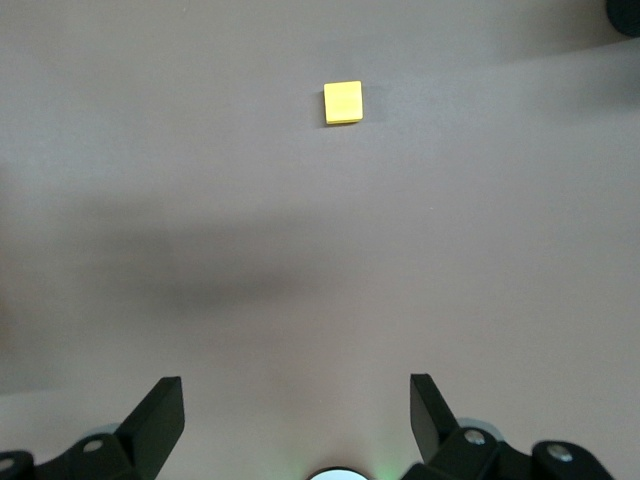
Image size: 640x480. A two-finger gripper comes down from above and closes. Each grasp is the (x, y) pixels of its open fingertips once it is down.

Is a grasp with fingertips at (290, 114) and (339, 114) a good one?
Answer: No

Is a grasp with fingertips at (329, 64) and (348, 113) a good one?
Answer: No

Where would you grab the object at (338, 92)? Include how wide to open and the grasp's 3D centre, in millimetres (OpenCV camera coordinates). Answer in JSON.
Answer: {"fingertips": [[318, 106], [367, 102]], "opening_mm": 68, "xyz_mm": [28, -191, 539]}

